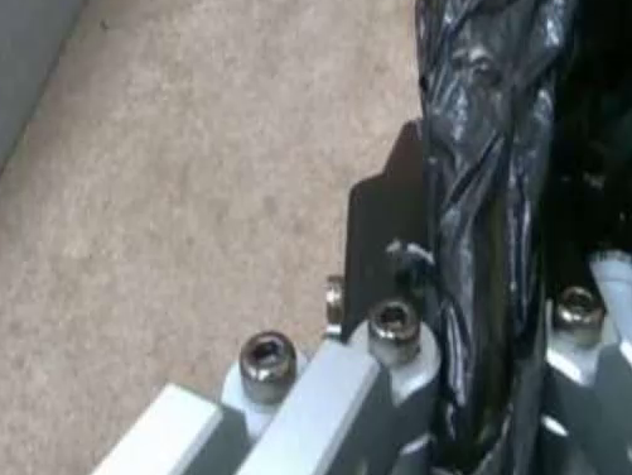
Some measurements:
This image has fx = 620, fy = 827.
Checking: how far is the spot at column 456, row 163 from my camera right now in cm?
Answer: 10.8
Camera-to-spot at column 153, row 132 range in cm?
Answer: 58.6
What's the z-distance of the spot at column 165, row 20 from the camera in cm?
Answer: 65.8
How much distance lies between the spot at column 131, row 34 and the spot at column 256, row 5, point to point in cm?
Answer: 13.5
Between the spot at column 9, row 19 and the spot at column 153, row 132, how far is it in cm?
Answer: 14.1
The spot at column 456, row 163 from the spot at column 165, row 20, distance in cm?
Answer: 60.4
How far back is the spot at column 256, row 5 relative to the spot at column 9, row 19, as seen by the camera in cm?
Answer: 11.1
